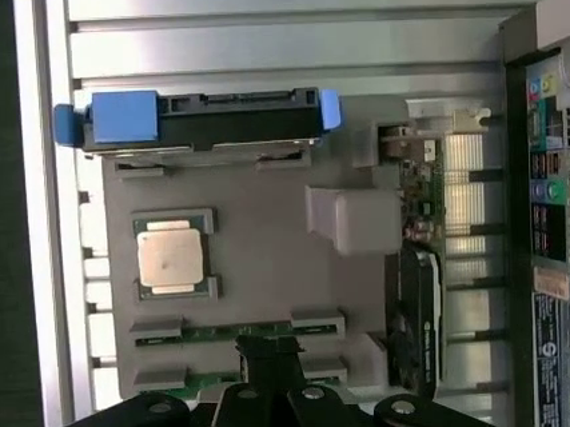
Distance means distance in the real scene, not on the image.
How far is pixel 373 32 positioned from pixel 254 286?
201 mm

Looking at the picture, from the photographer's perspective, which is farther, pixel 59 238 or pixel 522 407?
pixel 522 407

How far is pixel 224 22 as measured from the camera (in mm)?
369

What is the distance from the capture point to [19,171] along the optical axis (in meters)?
1.162

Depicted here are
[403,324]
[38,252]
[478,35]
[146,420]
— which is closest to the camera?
[146,420]

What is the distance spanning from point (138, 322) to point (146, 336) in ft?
0.080

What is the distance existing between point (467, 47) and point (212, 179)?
21.0cm

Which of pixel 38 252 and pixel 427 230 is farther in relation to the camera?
pixel 38 252

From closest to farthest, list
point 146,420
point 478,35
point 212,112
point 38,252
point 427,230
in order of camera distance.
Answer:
point 146,420 < point 212,112 < point 427,230 < point 38,252 < point 478,35

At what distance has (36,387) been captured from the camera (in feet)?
3.926

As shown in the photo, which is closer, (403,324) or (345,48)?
(403,324)

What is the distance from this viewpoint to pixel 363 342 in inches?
15.00

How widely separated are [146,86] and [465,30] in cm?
23.5

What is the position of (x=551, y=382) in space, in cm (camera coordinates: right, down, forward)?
(19.2, 12.2, 39.3)

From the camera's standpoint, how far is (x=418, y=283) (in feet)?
1.014

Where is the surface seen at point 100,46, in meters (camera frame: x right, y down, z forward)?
(-0.129, -0.118, 0.357)

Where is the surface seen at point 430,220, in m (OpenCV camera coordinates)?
(0.084, 0.004, 0.312)

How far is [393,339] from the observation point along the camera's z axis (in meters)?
0.353

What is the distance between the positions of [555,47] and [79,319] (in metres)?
0.362

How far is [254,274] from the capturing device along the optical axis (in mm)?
371

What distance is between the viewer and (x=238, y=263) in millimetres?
369

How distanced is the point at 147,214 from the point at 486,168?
0.247 m

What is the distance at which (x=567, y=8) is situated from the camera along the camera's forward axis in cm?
30.4
